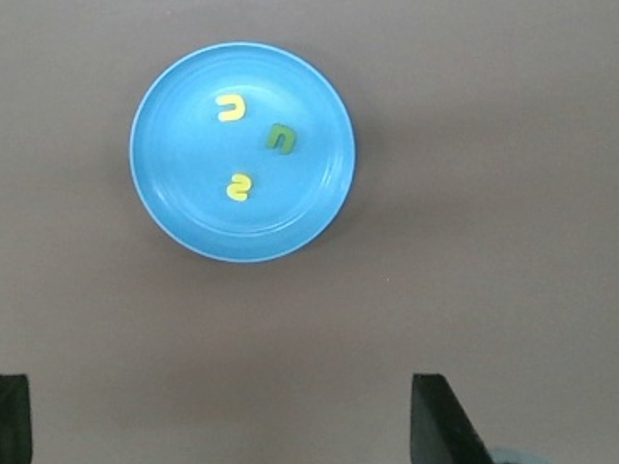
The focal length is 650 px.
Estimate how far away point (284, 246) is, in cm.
58.3
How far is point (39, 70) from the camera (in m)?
0.58
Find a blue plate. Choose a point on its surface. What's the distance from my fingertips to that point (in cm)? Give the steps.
Where the fingertips would meet: at (223, 388), depth ≈ 16.4 cm
Blue plate: at (176, 212), depth ≈ 58.7 cm
Forward = object depth − fingertip depth = 58.7 − 16.4 = 42.3 cm
Right of the fingertips ≈ -6.9 cm
Down from the fingertips ≈ 0.0 cm
Distance = √(forward² + right² + down²) = √(42.3² + (-6.9)² + 0.0²) = 42.9 cm
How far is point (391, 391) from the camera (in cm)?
63.2
